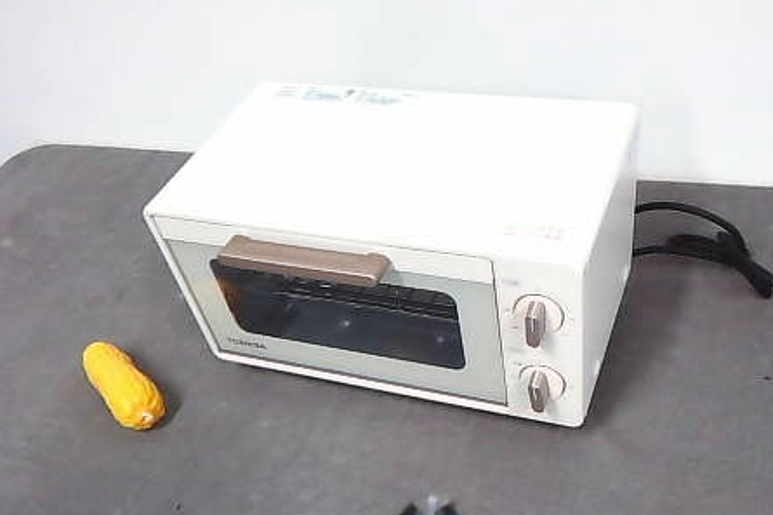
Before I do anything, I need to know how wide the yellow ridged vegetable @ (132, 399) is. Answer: 4.2 centimeters
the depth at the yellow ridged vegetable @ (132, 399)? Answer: 71.5 centimeters
